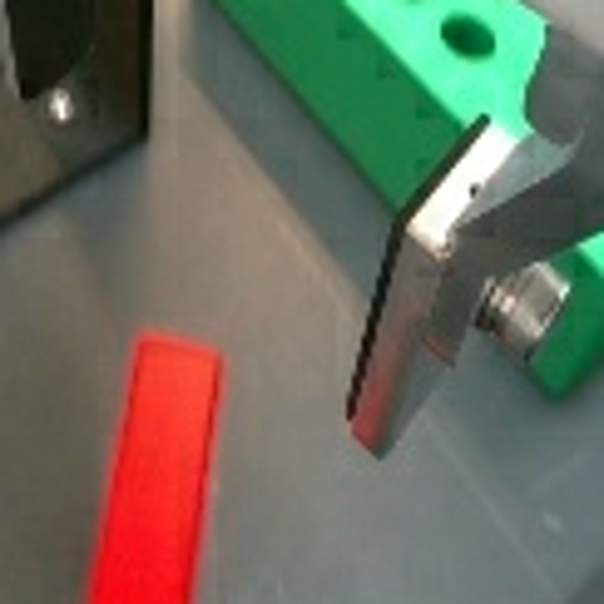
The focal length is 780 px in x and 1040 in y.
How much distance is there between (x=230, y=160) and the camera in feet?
1.10

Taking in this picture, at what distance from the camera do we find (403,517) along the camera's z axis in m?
0.27

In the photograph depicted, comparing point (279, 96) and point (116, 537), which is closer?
point (116, 537)

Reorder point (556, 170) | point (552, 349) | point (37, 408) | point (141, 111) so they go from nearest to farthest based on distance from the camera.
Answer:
point (556, 170) → point (37, 408) → point (552, 349) → point (141, 111)

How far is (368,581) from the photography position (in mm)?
259

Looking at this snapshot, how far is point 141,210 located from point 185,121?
44 millimetres

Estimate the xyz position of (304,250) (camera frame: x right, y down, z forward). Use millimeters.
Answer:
(0, -16, 319)

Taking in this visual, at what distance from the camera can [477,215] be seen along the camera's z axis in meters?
0.11

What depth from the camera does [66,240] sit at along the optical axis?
0.30 metres

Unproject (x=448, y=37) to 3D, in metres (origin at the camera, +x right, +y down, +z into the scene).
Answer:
(0.056, -0.079, 0.325)

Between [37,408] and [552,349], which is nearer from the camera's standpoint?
[37,408]

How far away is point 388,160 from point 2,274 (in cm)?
15.9

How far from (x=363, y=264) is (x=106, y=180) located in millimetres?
109

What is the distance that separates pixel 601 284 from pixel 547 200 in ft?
0.60

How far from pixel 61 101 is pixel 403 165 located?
5.56 inches

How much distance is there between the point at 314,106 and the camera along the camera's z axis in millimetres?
352

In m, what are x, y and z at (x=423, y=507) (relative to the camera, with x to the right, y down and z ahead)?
(0.041, 0.053, 0.275)

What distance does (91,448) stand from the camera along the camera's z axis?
10.27 inches

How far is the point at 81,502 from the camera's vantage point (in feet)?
0.82

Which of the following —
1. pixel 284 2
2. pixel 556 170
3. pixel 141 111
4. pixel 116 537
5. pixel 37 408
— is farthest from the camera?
pixel 284 2

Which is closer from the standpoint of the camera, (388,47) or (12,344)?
(12,344)

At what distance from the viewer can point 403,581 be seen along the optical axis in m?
0.26

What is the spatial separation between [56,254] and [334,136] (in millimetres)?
128
